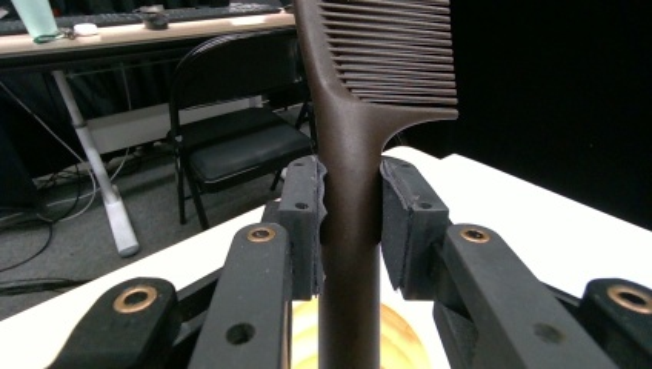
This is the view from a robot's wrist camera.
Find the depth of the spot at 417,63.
4.4in
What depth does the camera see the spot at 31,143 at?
55.0in
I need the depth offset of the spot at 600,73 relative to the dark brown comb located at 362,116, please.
28.9in
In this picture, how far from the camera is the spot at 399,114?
4.2in
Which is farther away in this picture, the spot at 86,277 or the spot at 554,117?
the spot at 86,277
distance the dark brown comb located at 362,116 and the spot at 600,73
40.7in
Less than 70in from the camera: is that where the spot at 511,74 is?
yes
